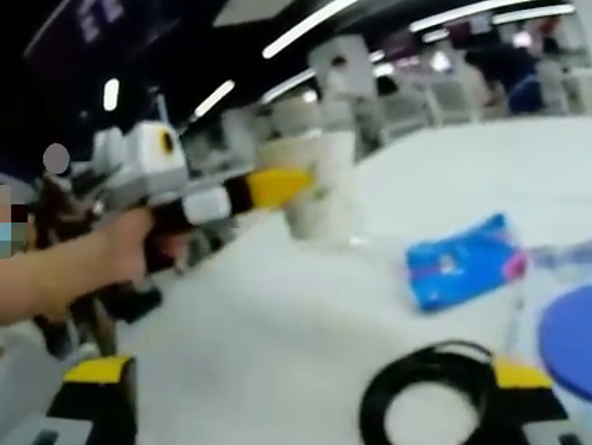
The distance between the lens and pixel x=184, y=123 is 485.8 centimetres.
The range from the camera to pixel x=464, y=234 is 28.8 centimetres.
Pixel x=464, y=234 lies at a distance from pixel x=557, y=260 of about 11.3 centimetres.
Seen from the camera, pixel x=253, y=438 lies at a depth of 19.2 centimetres.
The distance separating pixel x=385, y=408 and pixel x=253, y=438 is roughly 11.0 centimetres.
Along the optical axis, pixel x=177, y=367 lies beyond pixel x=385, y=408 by 14.3 centimetres.
